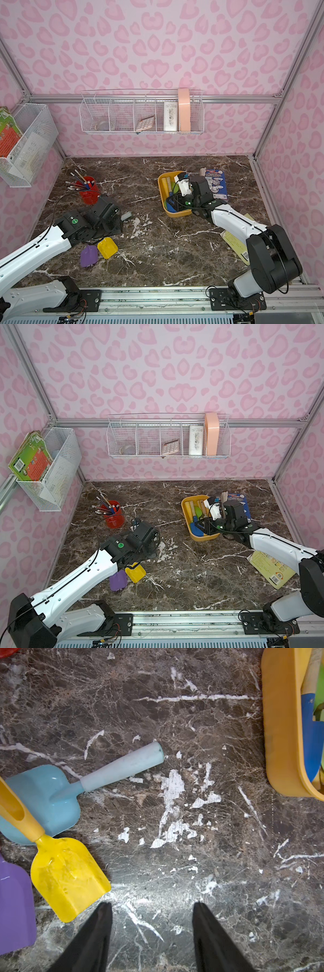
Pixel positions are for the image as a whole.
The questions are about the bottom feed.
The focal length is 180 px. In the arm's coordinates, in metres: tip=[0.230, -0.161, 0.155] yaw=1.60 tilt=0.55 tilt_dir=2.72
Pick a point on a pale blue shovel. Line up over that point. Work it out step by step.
Pale blue shovel: at (39, 799)
Spot straight below the gripper: (123, 853)
Offset right in the image ≈ -0.096 m
Offset up in the image ≈ 0.064 m
Image right, in the arm's axes = (cos(yaw), sin(yaw)) = (cos(1.60), sin(1.60)) = (-0.029, 1.000)
Image up, in the arm's axes = (-sin(yaw), cos(yaw)) = (-1.000, -0.029)
Move = offset right × image right + offset up × image up = -0.096 × (-0.029, 1.000) + 0.064 × (-1.000, -0.029) = (-0.061, -0.098) m
Target = tip + move = (0.230, -0.161) + (-0.061, -0.098) = (0.169, -0.259) m
Length of the move = √((-0.061)² + (-0.098)²) = 0.115 m
Lined up before the move (within 0.02 m)? 0.115 ≥ 0.02, so no
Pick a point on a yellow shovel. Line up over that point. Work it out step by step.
Yellow shovel: at (67, 875)
Spot straight below the gripper: (123, 853)
Offset right in the image ≈ -0.069 m
Offset up in the image ≈ -0.022 m
Image right, in the arm's axes = (cos(yaw), sin(yaw)) = (cos(1.60), sin(1.60)) = (-0.029, 1.000)
Image up, in the arm's axes = (-sin(yaw), cos(yaw)) = (-1.000, -0.029)
Move = offset right × image right + offset up × image up = -0.069 × (-0.029, 1.000) + (-0.022) × (-1.000, -0.029) = (0.024, -0.068) m
Target = tip + move = (0.230, -0.161) + (0.024, -0.068) = (0.254, -0.229) m
Length of the move = √(0.024² + (-0.068)²) = 0.072 m
Lined up before the move (within 0.02 m)? 0.072 ≥ 0.02, so no
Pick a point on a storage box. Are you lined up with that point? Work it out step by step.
Storage box: at (283, 732)
Spot straight below the gripper: (123, 853)
Offset right in the image ≈ 0.197 m
Offset up in the image ≈ 0.144 m
Image right, in the arm's axes = (cos(yaw), sin(yaw)) = (cos(1.60), sin(1.60)) = (-0.029, 1.000)
Image up, in the arm's axes = (-sin(yaw), cos(yaw)) = (-1.000, -0.029)
Move = offset right × image right + offset up × image up = 0.197 × (-0.029, 1.000) + 0.144 × (-1.000, -0.029) = (-0.150, 0.193) m
Target = tip + move = (0.230, -0.161) + (-0.150, 0.193) = (0.080, 0.032) m
Length of the move = √((-0.150)² + 0.193²) = 0.244 m
Lined up (within 0.02 m)? 0.244 ≥ 0.02, so no
